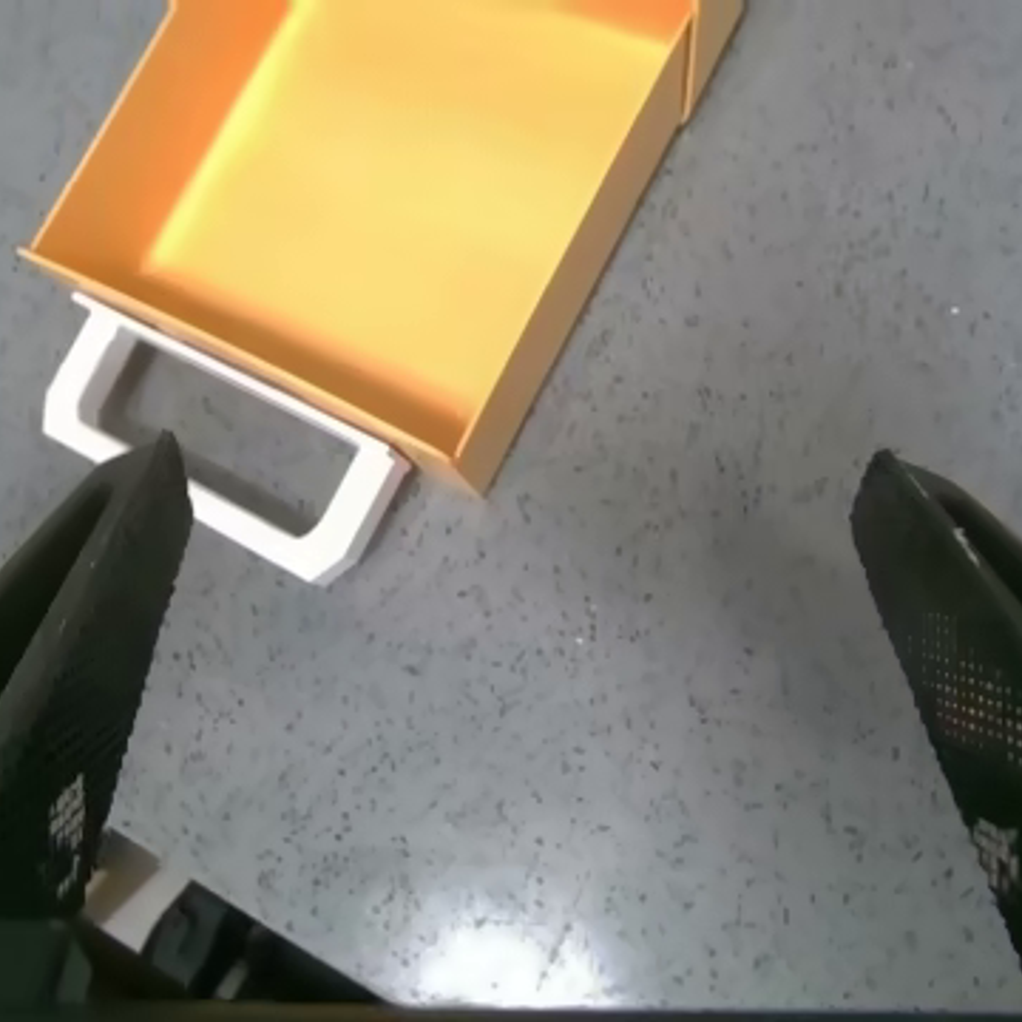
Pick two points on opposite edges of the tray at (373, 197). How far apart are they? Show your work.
Real size: about 20.0 cm
Edge pixels: (130, 75), (576, 320)
Size in the image = sqrt((576 - 130)^2 + (320 - 75)^2) = 509 px
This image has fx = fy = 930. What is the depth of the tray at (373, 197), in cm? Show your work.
Depth = focal length * real size / size in the image = 930 * 20.0 / 509 = 36.5 cm
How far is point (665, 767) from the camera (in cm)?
32.6
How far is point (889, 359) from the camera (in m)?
0.34
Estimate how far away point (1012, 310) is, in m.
0.34
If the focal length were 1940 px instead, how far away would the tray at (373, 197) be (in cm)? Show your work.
Depth = focal length * real size / size in the image = 1940 * 20.0 / 509 = 76.2 cm
